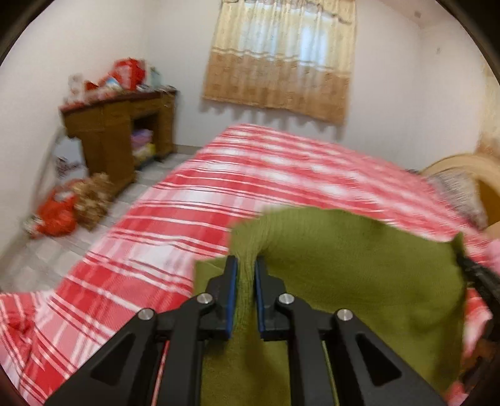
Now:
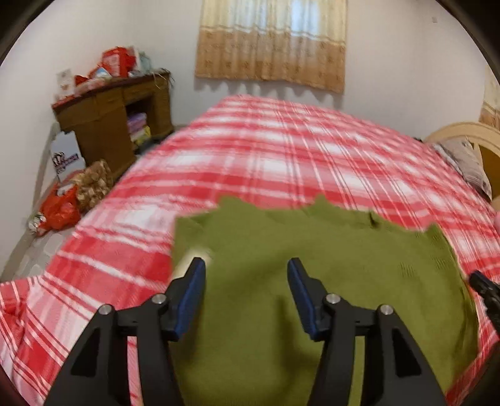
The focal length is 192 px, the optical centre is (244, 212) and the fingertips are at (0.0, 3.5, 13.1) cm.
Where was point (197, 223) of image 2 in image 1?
[215, 266]
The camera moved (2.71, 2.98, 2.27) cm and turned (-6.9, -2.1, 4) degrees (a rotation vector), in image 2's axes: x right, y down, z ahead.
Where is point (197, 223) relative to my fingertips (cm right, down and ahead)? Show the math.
In image 1: (215, 266)
Lens distortion: small
Without the rotation = (215, 266) rotated by (6.9, 2.1, -4) degrees = (226, 243)
Shift in x = 226 - 197 = 29 px
Pixels from centre = 226 - 244 = -18 px
Depth = (focal length · move right - pixels from centre · move ahead) / shift = (192 · 2.71 - (-18) · 2.27) / 29 = (520.32 - (-40.86)) / 29 = 561.18 / 29 = 19.4 cm
Right of the camera = (x - centre x) · depth / focal length = (197 - 244) · 19.4 / 192 = -4.7 cm
Down from the camera = (y - centre y) · depth / focal length = (223 - 212) · 19.4 / 192 = 1.1 cm
From the fingertips = (right, down, depth) - fingertips = (-4.7, 1.1, 19.4) - (0.0, 3.5, 13.1) = (-4.7, -2.4, 6.3) cm
Is that point where the fingertips would close? no
